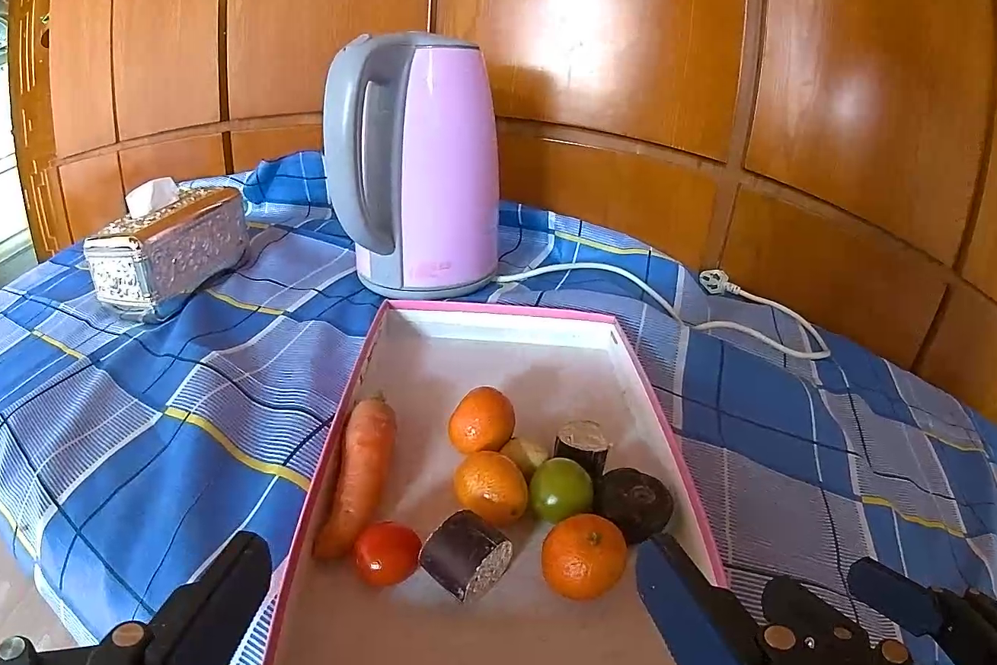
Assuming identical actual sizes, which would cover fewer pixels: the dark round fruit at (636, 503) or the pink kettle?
the pink kettle
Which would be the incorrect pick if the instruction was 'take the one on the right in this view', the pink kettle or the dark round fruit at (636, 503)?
the pink kettle
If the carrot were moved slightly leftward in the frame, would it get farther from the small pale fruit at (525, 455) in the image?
yes
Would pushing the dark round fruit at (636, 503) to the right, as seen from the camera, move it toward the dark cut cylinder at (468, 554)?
no
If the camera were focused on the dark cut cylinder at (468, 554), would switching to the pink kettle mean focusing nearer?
no
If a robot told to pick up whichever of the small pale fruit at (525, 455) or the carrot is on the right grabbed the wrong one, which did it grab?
the carrot
